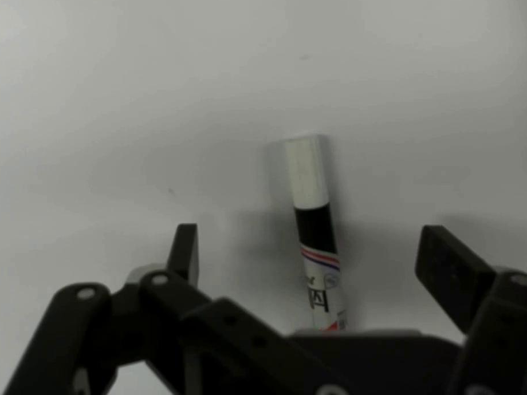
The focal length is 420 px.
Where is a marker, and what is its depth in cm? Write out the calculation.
Position in the image: (302, 147)
Endpoints: (299, 237), (333, 231)
Size in pixels = √((333 - 299)² + (237 - 231)²) = 35 px
Actual size ≈ 1.5 cm
Distance = focal length × actual size / size in pixels = 420 × 1.5 / 35 = 18.0 cm
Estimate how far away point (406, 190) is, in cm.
18.7
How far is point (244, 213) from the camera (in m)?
0.195
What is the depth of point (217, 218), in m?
0.196
